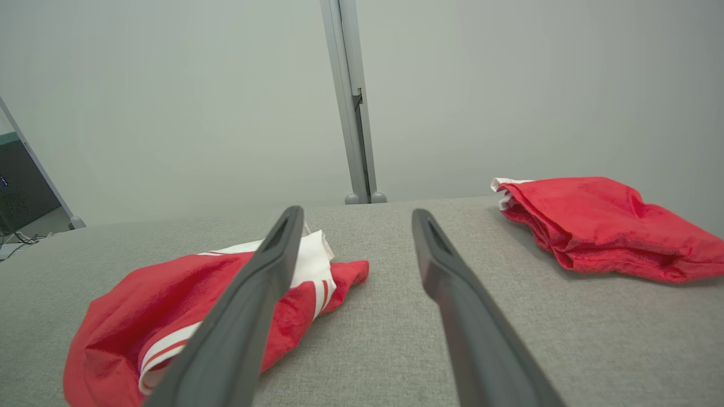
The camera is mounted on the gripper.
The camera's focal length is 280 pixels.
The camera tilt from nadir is 63 deg.
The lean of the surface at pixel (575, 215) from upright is 85 deg.
